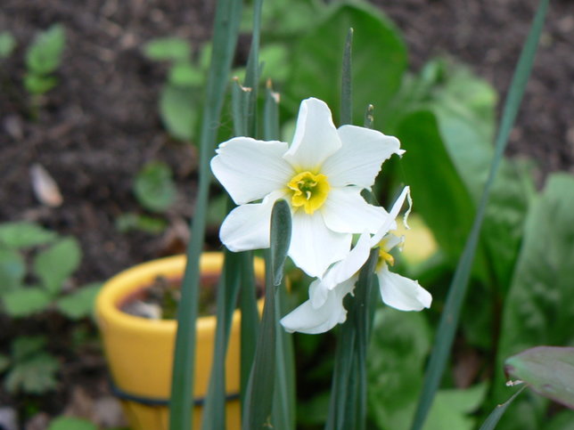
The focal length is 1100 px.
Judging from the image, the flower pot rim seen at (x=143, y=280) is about 96 millimetres long.
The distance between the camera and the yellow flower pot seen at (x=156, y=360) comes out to 569 millimetres.
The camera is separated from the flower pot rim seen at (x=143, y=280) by 618 millimetres.
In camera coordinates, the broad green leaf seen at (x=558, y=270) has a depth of 635 millimetres.
